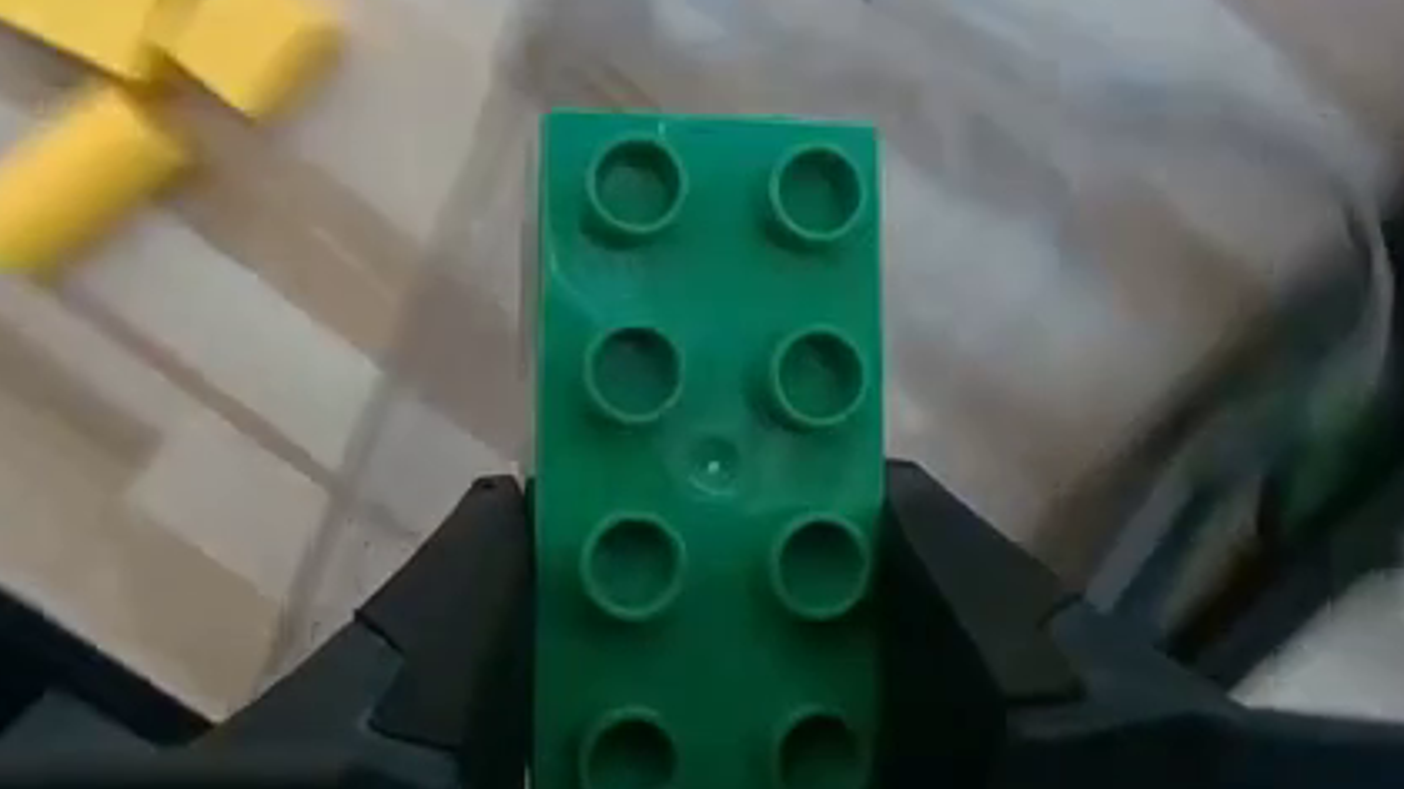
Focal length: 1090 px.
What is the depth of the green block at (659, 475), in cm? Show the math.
True size ≈ 2.9 cm
Edges: (536, 474), (880, 477)
Size in pixels = √((880 - 536)² + (477 - 474)²) = 344 px
Depth = focal length · true size / size in pixels = 1090 · 2.9 / 344 = 9.2 cm
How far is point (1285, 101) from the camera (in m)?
0.287
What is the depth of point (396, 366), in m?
0.322
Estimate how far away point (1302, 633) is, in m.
0.304
